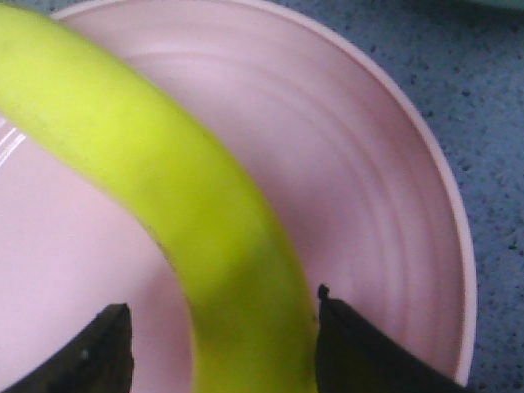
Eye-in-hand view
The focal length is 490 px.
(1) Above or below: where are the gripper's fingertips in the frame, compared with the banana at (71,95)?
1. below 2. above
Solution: 1.
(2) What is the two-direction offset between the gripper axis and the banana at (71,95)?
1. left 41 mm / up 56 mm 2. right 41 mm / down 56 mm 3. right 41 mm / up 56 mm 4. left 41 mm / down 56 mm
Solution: 1.
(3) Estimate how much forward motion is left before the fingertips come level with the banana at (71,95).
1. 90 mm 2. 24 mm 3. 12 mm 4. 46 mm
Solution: 4.
